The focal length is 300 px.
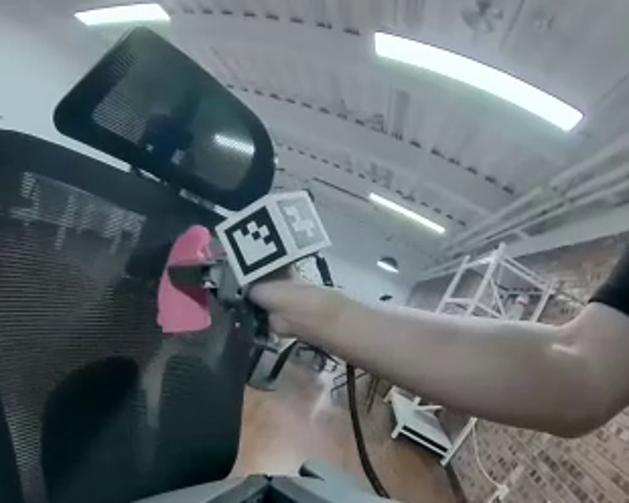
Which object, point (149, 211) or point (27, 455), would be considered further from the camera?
point (149, 211)

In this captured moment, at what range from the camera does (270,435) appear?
1.621m

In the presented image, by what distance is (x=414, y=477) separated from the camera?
1.877 m

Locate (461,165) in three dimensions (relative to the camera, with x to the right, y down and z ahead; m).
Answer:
(1.738, -1.065, 3.668)

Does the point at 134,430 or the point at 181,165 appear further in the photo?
the point at 181,165

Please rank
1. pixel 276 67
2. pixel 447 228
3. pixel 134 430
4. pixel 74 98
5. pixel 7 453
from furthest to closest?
pixel 447 228 → pixel 276 67 → pixel 134 430 → pixel 74 98 → pixel 7 453

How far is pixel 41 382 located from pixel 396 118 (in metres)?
3.786

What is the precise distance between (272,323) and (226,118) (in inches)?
11.82

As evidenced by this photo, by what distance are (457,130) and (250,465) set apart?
3.428 m

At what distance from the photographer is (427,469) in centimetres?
206.3

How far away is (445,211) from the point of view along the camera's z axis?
15.027ft

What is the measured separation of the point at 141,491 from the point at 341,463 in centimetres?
173.9

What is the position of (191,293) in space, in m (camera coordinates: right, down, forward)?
(-0.155, 0.048, 0.367)

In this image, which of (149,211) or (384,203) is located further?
(384,203)

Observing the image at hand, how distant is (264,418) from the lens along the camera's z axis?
1.770 meters

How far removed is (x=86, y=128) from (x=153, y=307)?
236 mm

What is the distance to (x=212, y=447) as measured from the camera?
428 mm

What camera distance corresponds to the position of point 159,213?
1.277 feet

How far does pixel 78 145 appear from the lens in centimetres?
31.3

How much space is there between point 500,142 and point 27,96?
4.640 m

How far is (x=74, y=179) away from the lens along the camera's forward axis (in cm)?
28.3

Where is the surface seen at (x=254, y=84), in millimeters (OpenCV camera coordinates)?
(-693, -2178, 3862)

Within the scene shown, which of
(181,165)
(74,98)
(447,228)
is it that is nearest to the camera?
(74,98)
